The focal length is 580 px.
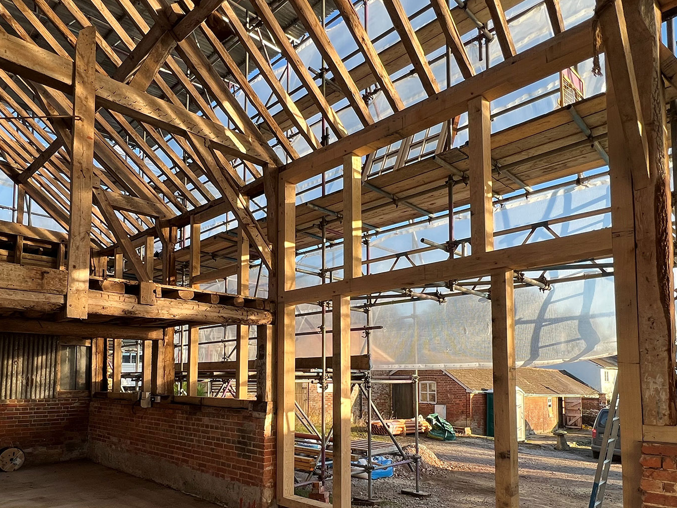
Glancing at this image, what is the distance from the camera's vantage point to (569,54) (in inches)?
199

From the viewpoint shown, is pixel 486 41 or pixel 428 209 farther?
pixel 428 209

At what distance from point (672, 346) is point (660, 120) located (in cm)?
157

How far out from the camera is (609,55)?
3.80 meters

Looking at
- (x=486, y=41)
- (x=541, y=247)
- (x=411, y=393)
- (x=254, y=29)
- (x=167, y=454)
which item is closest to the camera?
(x=541, y=247)

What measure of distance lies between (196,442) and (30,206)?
848 centimetres

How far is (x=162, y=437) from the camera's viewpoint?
9134 mm

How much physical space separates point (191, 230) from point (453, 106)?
4.84 m

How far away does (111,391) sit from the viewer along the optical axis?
11.7 m

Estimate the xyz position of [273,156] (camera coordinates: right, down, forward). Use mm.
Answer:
(-909, -1360, 8086)

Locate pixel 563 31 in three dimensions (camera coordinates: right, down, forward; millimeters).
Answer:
(2018, -2003, 5321)

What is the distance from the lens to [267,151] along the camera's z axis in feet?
26.5

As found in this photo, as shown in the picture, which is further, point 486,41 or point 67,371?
point 67,371

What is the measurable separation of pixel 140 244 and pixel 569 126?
815 cm

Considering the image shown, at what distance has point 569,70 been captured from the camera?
7.99 meters

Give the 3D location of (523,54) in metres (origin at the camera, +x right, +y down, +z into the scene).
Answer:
(1.68, -1.81, 5.36)

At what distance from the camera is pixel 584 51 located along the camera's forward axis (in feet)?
16.5

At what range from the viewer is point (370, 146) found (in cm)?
688

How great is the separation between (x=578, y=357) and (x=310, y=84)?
745cm

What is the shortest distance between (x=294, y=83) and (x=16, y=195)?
779cm

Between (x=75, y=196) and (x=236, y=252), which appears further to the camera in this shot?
(x=236, y=252)

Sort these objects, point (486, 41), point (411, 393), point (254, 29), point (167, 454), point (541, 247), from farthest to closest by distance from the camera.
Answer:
point (411, 393) → point (254, 29) → point (167, 454) → point (486, 41) → point (541, 247)

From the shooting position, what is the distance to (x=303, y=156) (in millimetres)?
7515
